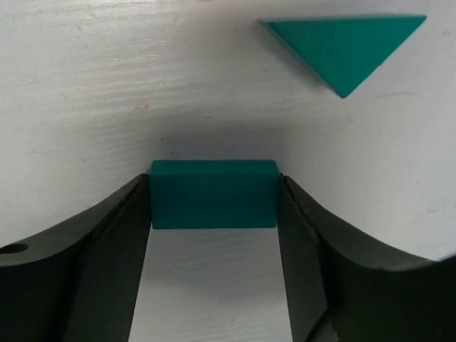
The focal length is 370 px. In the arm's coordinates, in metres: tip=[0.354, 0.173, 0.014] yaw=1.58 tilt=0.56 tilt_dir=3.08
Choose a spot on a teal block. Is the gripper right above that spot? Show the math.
Teal block: at (194, 194)
Spot straight below the gripper: (215, 185)
Error right in the image ≈ -0.008 m
Error up in the image ≈ 0.002 m
Image right, in the arm's axes = (cos(yaw), sin(yaw)) = (cos(1.58), sin(1.58)) = (-0.009, 1.000)
Image up, in the arm's axes = (-sin(yaw), cos(yaw)) = (-1.000, -0.009)
Move = error right × image right + error up × image up = -0.008 × (-0.009, 1.000) + 0.002 × (-1.000, -0.009) = (-0.002, -0.008) m
New position = tip + move = (0.354, 0.173) + (-0.002, -0.008) = (0.352, 0.165) m
Length of the move = √((-0.002)² + (-0.008)²) = 0.008 m
Lined up (within 0.02 m)? 0.008 < 0.02, so yes
